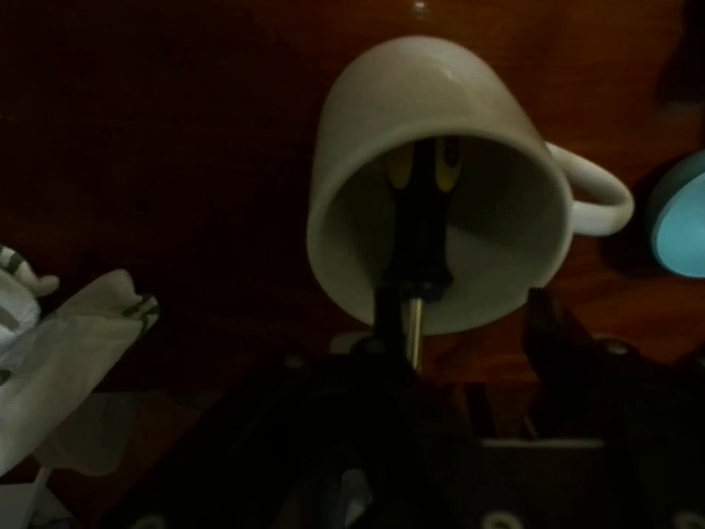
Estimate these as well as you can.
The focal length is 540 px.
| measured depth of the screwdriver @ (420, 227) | 0.18 m |
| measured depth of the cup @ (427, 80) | 0.17 m |
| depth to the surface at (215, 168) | 0.26 m |
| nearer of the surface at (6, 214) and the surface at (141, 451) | the surface at (6, 214) |
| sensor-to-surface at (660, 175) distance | 0.27 m |
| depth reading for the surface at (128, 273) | 0.29 m |
